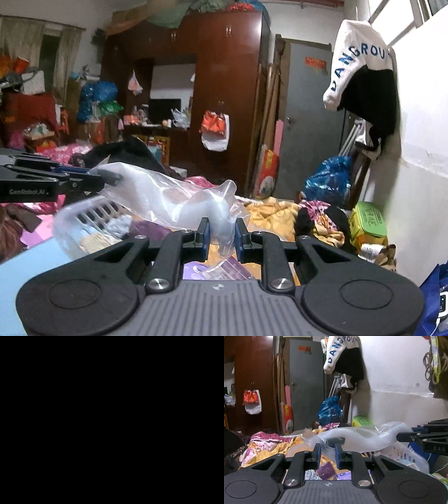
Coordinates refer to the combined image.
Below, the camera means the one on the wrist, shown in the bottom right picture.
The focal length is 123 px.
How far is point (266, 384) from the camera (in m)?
1.964
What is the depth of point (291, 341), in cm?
214.5
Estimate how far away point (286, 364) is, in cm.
234.1
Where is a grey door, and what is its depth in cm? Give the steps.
Location: (306, 380)
Opposite edges: (290, 384), (324, 383)
Span in pixels = sqrt((324 - 290)**2 + (384 - 383)**2) = 34 px
Actual span ~ 74.0 cm
Distance = focal length * actual span / span in pixels = 123 * 74.0 / 34 = 267.7 cm
